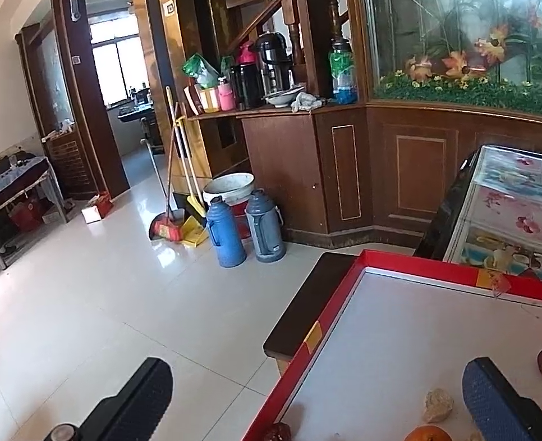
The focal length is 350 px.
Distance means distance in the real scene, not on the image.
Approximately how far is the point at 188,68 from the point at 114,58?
11.772 ft

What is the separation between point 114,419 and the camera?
0.224 feet

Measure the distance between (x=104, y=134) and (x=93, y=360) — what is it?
2.396 meters

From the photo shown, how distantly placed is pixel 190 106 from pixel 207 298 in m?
1.021

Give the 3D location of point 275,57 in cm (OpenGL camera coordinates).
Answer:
(0.0, 83.4, -163.4)

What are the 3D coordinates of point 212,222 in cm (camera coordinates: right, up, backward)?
(-27.9, -0.5, -163.2)

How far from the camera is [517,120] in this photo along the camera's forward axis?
3.372ft

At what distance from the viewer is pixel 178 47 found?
5.606 ft

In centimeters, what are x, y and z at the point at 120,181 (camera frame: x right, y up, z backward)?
(-152.1, 42.0, -325.8)

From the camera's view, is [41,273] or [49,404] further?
[41,273]

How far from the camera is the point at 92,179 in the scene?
3183mm

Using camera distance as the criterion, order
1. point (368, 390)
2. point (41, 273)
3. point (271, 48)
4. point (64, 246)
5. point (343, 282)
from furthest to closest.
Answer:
1. point (64, 246)
2. point (41, 273)
3. point (271, 48)
4. point (343, 282)
5. point (368, 390)

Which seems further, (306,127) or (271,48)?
(271,48)

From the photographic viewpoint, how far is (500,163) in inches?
22.58

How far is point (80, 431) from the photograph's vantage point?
0.202 ft

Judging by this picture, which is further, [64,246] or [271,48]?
[64,246]

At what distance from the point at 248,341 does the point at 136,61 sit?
482.3cm

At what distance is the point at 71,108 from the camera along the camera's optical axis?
2877mm

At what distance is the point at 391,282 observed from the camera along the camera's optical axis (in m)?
0.327

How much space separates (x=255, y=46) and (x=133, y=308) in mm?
1468

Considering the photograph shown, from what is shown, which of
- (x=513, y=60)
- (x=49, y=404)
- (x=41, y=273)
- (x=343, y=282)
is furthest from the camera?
(x=41, y=273)

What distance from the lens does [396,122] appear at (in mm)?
1347

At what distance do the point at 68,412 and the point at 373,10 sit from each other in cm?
208.3
